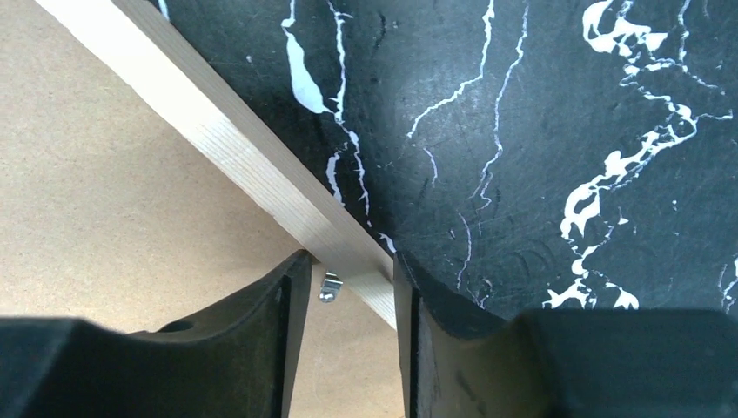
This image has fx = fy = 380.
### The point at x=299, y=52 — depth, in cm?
Its depth is about 12.2 centimetres.

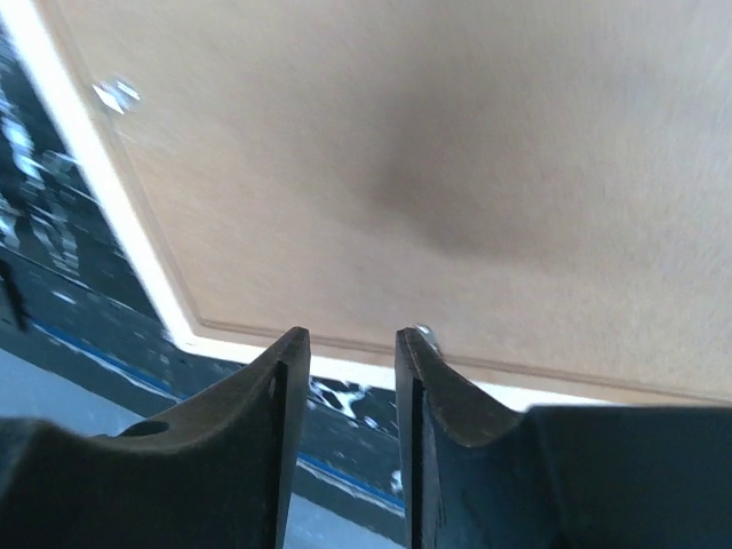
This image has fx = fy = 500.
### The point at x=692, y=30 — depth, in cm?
Its depth is about 11.1 centimetres.

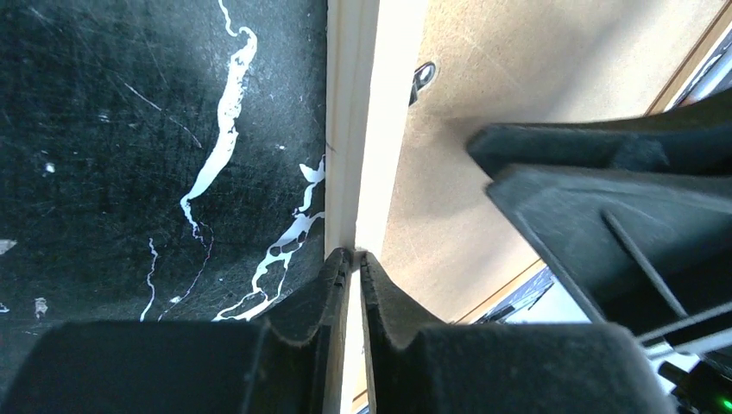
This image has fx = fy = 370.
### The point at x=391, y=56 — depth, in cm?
Its depth is about 9.2 centimetres.

